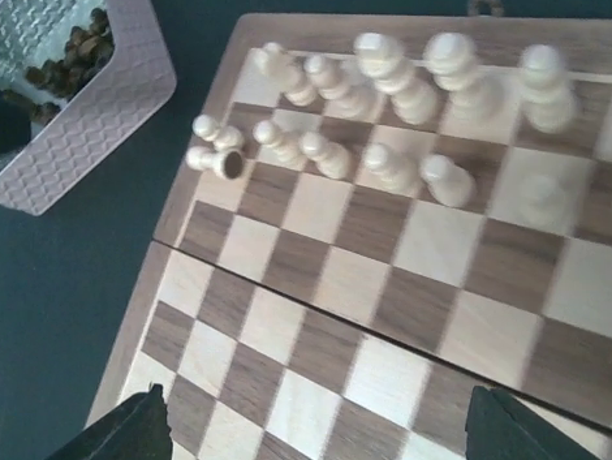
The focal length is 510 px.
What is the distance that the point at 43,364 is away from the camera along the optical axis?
36.0 centimetres

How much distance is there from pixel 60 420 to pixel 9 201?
0.17m

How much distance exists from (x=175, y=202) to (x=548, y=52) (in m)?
0.20

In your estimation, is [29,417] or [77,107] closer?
[77,107]

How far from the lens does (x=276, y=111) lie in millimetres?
269

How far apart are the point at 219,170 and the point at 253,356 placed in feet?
0.32

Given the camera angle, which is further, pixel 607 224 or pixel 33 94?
pixel 33 94

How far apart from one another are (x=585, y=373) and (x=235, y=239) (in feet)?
0.54

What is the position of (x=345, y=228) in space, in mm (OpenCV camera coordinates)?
(18, -1, 230)

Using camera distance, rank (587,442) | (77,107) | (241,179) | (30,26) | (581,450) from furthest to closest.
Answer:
(30,26) → (77,107) → (241,179) → (587,442) → (581,450)

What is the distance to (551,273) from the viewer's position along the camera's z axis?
181mm

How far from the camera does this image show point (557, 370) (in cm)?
17.2

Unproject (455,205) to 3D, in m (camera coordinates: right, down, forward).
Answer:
(0.060, -0.010, 0.204)

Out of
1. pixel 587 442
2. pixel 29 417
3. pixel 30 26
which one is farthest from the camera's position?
pixel 30 26

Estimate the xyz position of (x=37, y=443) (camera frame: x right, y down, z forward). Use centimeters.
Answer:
(-18.5, 14.7, 34.3)

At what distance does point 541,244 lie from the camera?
0.19 m

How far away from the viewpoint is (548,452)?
0.214ft

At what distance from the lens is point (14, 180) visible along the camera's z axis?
36.5cm

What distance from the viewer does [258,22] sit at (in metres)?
0.29

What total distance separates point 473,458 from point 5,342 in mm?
405

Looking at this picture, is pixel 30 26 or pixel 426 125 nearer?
pixel 426 125

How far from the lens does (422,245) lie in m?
0.21

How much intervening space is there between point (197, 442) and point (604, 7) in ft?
0.88
